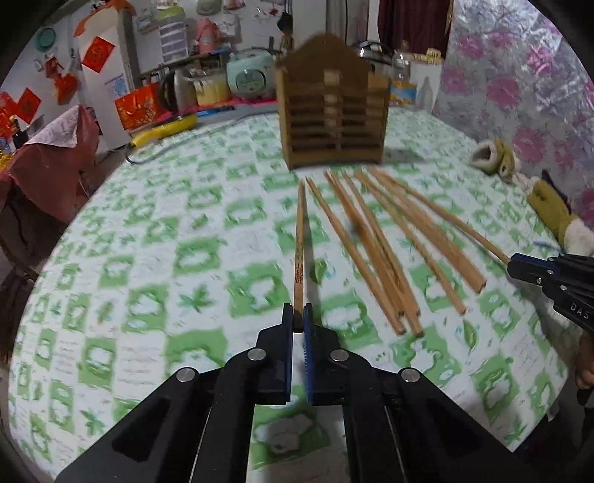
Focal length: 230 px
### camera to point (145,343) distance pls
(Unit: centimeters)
12 centimeters

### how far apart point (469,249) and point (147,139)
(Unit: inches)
27 inches

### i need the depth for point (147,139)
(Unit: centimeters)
45 centimeters

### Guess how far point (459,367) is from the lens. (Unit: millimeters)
109 millimeters

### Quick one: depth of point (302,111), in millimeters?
238 millimeters

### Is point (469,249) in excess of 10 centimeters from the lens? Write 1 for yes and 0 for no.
1

